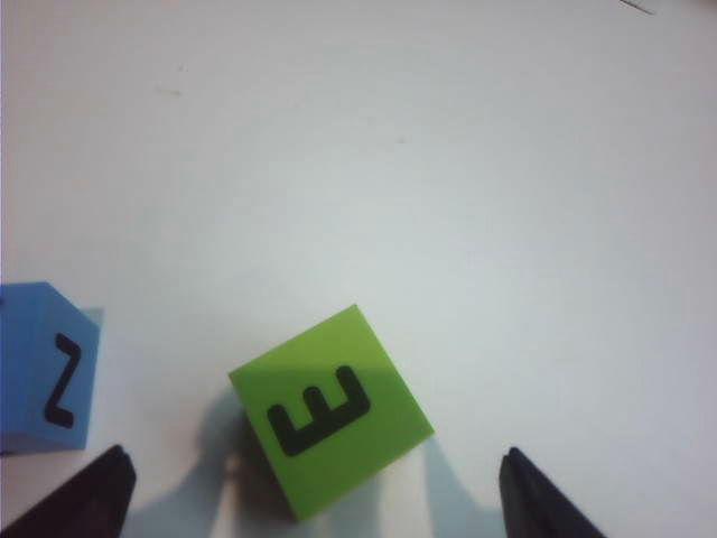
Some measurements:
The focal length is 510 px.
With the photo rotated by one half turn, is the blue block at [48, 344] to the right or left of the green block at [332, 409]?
Right.
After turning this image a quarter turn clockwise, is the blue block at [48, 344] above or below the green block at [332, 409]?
Above.
